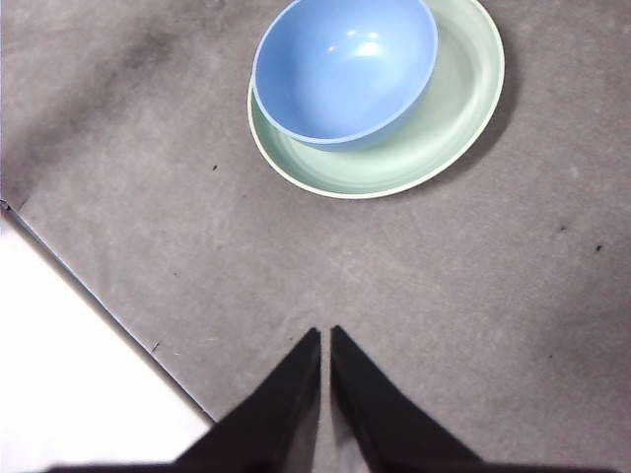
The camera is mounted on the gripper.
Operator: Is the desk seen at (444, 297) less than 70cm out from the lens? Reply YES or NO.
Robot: YES
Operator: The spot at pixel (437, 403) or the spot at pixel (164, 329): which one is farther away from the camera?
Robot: The spot at pixel (164, 329)
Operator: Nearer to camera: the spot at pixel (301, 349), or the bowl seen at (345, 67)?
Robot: The spot at pixel (301, 349)
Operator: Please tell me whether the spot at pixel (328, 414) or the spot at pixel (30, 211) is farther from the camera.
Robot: The spot at pixel (30, 211)
